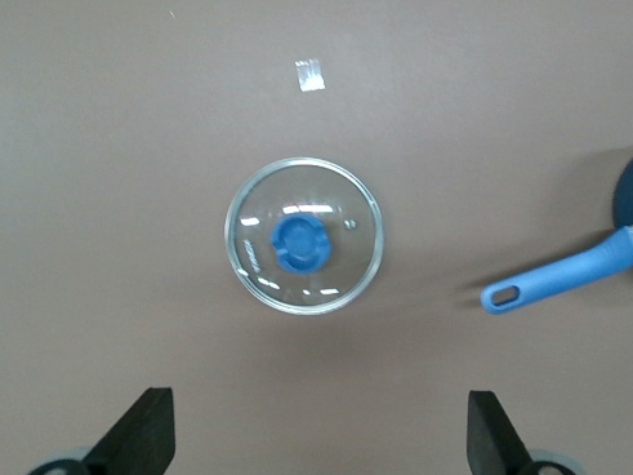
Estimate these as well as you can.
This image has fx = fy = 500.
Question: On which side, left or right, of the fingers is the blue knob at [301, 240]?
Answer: I'm going with left.

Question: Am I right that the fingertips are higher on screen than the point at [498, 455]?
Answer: Yes.

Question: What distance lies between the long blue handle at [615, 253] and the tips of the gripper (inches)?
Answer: Close to 15.5 inches.

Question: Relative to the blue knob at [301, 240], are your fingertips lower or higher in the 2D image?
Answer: In the 2D image, the fingertips appear lower than the blue knob at [301, 240].

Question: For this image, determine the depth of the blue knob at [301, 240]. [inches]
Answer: 19.5 inches, roughly.

